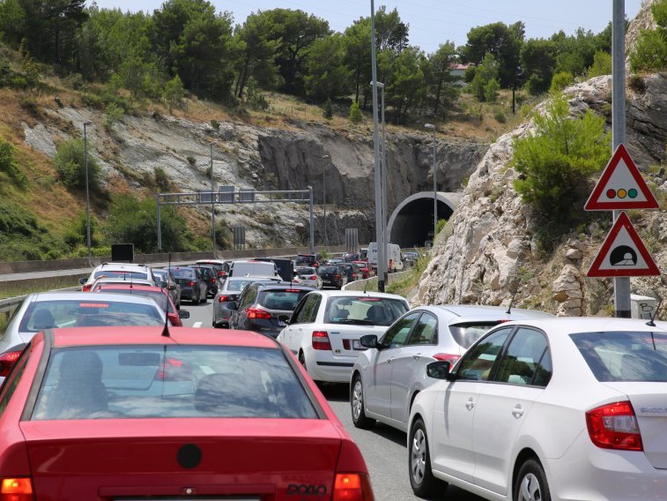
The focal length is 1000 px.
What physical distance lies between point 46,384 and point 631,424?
3110mm

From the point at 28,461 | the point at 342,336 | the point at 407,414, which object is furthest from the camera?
the point at 342,336

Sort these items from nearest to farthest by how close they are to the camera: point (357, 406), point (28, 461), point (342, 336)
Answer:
point (28, 461)
point (357, 406)
point (342, 336)

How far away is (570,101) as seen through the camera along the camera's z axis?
26.0 m

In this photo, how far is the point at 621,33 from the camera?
11859 millimetres

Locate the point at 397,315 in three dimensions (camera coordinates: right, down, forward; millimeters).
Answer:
(970, 977, 15104)

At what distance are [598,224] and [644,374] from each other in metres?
16.7

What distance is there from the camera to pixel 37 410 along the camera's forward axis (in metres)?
4.26

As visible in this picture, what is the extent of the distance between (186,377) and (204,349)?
0.98 feet

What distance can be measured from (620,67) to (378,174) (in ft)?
83.4

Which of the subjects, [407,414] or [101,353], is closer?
[101,353]

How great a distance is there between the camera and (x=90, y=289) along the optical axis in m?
20.1

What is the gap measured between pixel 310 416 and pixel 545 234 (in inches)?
764

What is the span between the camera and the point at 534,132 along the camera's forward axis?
81.9 ft

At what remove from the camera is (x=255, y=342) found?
5284 mm

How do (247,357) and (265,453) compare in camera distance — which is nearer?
(265,453)

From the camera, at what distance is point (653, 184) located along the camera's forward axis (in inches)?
870

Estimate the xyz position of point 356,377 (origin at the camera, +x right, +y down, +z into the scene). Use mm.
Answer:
(285, 1585, 12469)

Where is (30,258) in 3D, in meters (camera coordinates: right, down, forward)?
(-20.96, 0.58, 69.20)

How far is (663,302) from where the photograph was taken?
18842 millimetres

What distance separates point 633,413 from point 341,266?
56.8 metres

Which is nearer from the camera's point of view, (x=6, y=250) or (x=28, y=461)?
(x=28, y=461)

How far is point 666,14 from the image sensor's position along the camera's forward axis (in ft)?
92.6
